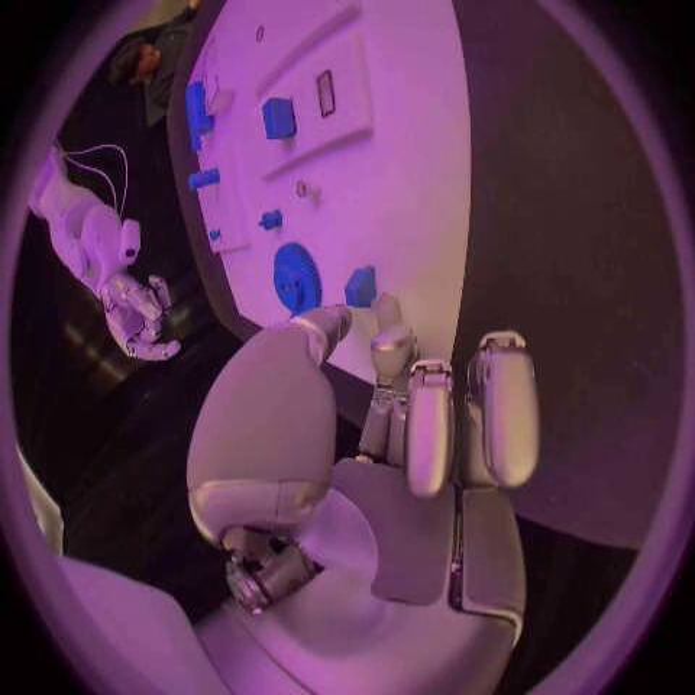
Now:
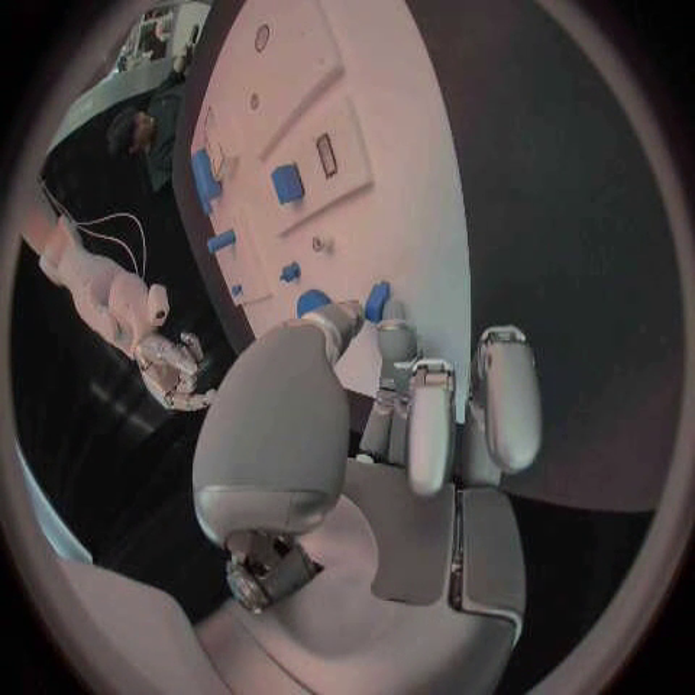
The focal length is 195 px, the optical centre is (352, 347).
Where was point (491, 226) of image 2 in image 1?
[499, 205]
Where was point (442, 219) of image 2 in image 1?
[445, 183]
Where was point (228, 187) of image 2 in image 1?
[219, 122]
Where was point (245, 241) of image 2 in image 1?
[229, 181]
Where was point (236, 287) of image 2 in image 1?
[215, 232]
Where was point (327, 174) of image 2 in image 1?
[324, 113]
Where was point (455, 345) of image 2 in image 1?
[440, 328]
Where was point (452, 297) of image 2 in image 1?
[444, 273]
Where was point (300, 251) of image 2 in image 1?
[284, 196]
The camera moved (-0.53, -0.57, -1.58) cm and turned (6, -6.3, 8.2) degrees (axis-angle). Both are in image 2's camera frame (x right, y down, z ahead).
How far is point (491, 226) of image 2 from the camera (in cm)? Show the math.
Match in image 1: (499, 205)
Lens distortion: too large to triangulate
Estimated depth ≈ 8.4 cm
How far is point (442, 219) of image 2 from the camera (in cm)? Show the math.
Match in image 1: (445, 183)
Lens distortion: too large to triangulate
Estimated depth ≈ 9.8 cm
